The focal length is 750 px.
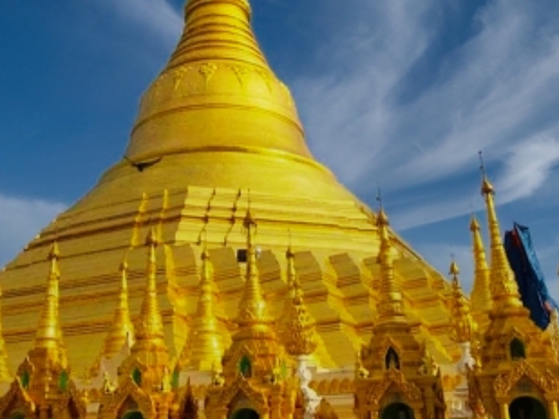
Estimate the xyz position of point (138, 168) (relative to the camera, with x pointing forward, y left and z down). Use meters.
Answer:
(35.71, 6.82, -1.97)

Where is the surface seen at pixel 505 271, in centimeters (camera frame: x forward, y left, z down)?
(1623, -482, 133)

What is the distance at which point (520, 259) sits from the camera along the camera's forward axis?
28953 millimetres

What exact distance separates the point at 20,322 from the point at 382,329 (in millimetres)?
16099

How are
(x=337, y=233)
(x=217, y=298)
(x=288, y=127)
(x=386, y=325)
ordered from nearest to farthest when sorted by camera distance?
(x=386, y=325) → (x=217, y=298) → (x=337, y=233) → (x=288, y=127)

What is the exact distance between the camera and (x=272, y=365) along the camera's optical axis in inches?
647

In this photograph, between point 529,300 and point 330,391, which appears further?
point 529,300

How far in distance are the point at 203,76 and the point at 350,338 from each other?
1811 cm

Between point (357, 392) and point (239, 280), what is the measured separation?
1160cm

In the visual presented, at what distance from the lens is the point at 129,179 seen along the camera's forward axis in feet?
112

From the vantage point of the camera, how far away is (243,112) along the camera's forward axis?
3591cm

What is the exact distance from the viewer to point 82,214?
32.8 meters

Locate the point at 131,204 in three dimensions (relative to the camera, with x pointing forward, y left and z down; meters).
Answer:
(31.51, 6.32, -0.20)

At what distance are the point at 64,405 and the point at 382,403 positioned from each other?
8.33 meters

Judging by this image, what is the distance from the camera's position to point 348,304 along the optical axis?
26070 millimetres

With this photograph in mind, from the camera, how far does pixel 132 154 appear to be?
37.0m

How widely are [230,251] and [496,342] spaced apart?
558 inches

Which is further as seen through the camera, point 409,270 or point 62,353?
point 409,270

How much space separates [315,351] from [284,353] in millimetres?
3624

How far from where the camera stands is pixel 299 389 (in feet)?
54.4

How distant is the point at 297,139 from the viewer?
37770 millimetres

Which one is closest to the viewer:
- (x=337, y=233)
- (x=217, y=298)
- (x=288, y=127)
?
(x=217, y=298)

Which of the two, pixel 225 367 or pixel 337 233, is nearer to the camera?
pixel 225 367
